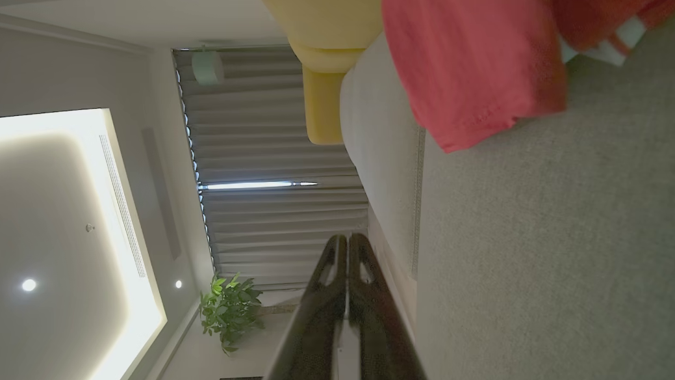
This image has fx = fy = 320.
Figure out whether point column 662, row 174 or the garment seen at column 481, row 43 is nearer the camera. Point column 662, row 174
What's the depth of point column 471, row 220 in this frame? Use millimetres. 237 mm
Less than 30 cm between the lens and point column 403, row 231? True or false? False
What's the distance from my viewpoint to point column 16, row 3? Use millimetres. 1581 mm
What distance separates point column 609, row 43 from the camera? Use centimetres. 12.1 cm
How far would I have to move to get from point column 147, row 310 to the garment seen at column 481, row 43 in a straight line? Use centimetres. 398.1 cm
